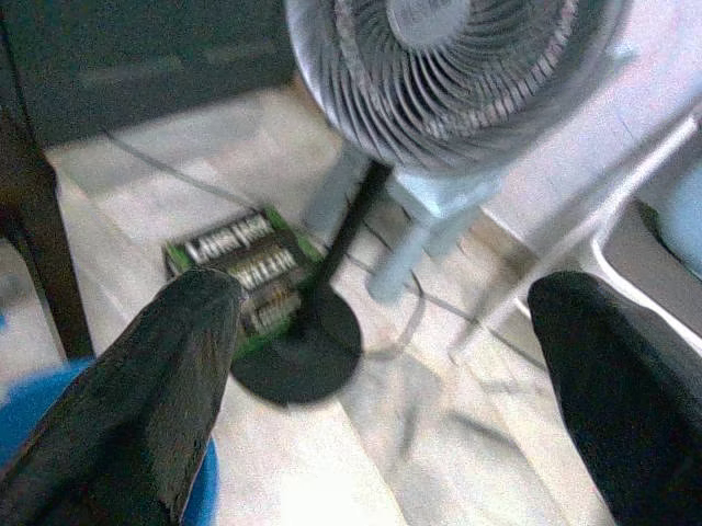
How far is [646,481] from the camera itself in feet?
0.217

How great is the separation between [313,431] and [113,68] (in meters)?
0.847

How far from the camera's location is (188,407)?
0.240 ft

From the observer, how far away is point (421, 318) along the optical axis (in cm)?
101.2

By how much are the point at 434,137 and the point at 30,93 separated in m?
0.857

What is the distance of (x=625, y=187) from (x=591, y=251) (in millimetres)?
195

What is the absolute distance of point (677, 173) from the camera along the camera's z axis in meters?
0.840

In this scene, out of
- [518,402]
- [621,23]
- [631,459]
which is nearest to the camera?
[631,459]

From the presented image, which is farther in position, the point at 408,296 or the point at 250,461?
the point at 408,296

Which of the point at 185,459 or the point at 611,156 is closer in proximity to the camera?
the point at 185,459

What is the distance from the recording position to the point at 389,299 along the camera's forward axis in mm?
1008

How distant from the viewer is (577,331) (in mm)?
83

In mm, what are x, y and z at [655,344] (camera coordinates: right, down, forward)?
(47, 13, 68)

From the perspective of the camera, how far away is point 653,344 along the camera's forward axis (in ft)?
0.222

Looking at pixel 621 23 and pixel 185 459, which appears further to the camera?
pixel 621 23

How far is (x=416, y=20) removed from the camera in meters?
0.325

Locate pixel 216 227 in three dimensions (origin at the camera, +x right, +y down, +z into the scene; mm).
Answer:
(-245, -61, 818)

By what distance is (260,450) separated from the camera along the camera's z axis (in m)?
0.747

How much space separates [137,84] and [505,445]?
3.654 feet

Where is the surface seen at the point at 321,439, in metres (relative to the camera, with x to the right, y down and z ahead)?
(-0.048, 0.319, 0.787)

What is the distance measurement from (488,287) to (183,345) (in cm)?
114.7

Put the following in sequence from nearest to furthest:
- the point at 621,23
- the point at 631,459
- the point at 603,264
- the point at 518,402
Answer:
1. the point at 631,459
2. the point at 621,23
3. the point at 603,264
4. the point at 518,402
